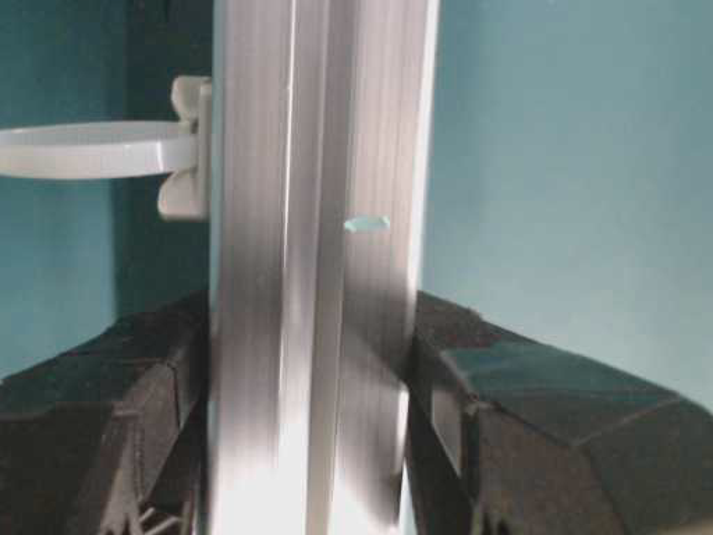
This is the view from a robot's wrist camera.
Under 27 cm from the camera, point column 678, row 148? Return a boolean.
true
